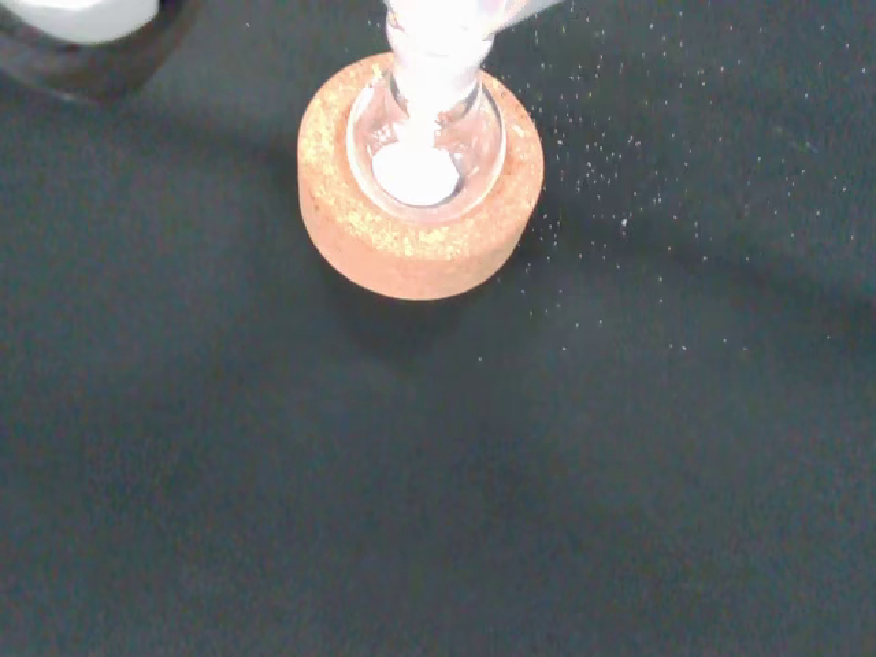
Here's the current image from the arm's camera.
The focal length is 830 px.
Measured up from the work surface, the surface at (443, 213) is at 3 centimeters.
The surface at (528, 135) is 3 centimeters above the work surface.
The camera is 25 centimeters above the work surface.
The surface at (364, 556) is 0 centimeters above the work surface.
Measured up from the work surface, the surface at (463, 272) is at 2 centimeters.
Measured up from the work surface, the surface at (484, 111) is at 5 centimeters.
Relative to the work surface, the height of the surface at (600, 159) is 0 centimeters.
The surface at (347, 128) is 3 centimeters above the work surface.
